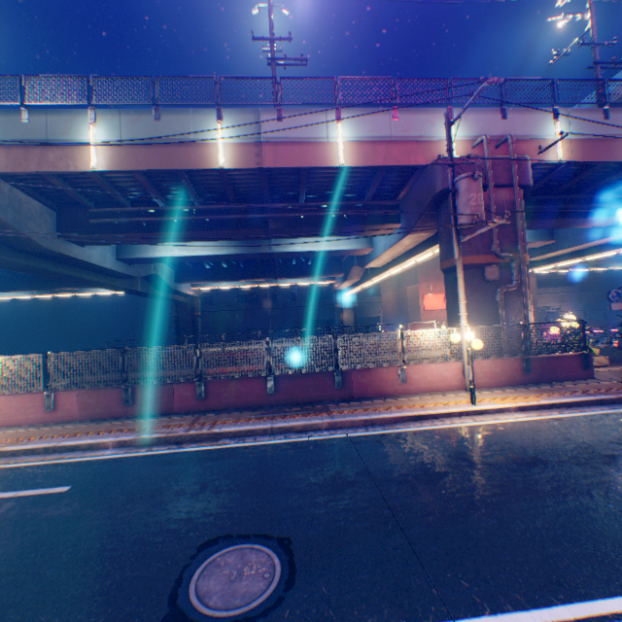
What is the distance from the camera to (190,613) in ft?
10.6

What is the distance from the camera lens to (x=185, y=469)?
6.57 meters

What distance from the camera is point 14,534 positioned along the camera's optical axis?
15.5 feet

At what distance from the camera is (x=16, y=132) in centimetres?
1229

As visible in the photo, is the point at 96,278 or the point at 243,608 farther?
the point at 96,278

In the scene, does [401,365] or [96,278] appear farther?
[96,278]

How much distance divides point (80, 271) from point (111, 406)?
525 inches

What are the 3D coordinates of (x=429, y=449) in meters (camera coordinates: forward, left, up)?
(6.86, -2.60, -3.05)

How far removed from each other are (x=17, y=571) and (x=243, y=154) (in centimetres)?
1345

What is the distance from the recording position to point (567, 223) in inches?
739

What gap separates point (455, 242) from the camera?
35.6 ft

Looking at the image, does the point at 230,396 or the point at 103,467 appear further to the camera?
the point at 230,396

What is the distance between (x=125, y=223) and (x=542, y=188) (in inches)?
888

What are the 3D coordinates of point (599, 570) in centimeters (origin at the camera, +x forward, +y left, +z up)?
(345, -320, -288)

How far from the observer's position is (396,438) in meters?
7.58

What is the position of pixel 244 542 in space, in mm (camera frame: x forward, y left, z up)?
(4238, 907, -3159)

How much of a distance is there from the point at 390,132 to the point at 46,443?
16.2 m

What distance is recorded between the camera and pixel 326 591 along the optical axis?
3.40 meters

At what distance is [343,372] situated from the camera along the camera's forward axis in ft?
35.3

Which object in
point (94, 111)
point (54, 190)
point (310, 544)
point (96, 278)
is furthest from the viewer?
point (96, 278)

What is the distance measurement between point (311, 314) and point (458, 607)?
51492mm

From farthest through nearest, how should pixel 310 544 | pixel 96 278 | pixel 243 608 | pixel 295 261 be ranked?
1. pixel 295 261
2. pixel 96 278
3. pixel 310 544
4. pixel 243 608

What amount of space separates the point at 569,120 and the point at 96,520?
21562 millimetres
